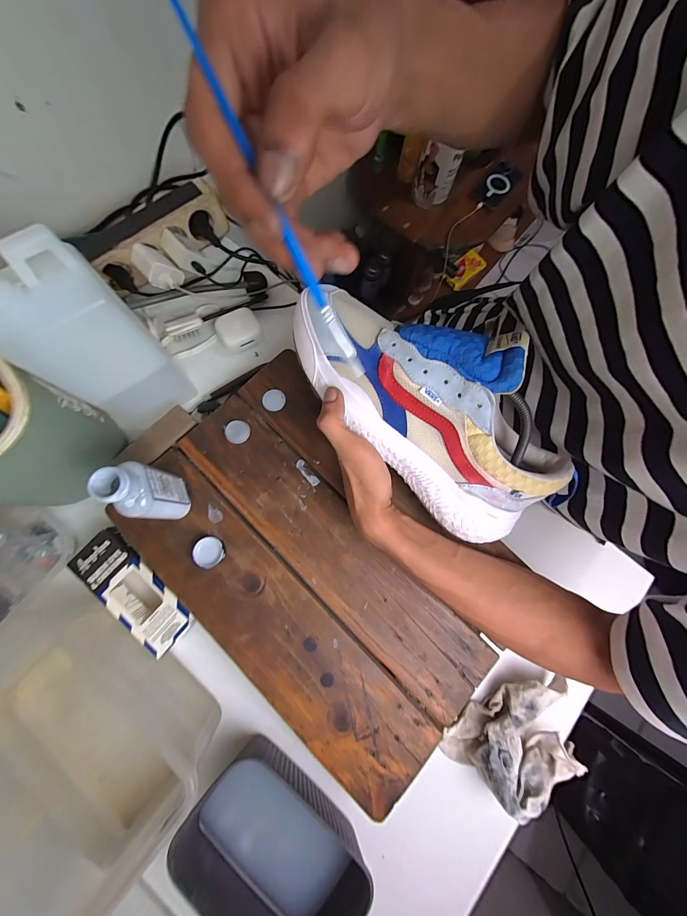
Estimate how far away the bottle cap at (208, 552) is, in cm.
31.1
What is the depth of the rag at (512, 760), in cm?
30.8
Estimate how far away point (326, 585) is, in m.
0.315
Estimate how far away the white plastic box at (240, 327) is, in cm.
40.3
